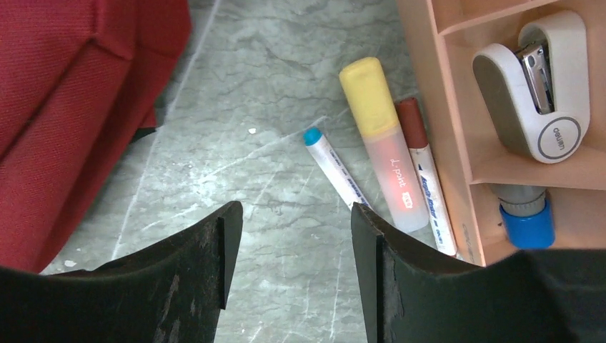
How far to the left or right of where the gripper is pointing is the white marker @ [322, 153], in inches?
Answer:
right by 0.6 inches
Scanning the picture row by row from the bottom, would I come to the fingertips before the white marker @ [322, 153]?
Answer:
yes
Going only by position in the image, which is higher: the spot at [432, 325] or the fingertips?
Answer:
the fingertips
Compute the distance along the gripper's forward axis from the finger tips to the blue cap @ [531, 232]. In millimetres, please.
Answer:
approximately 14 millimetres
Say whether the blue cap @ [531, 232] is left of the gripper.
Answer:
no
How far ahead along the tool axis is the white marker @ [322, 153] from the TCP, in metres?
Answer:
approximately 0.051 metres
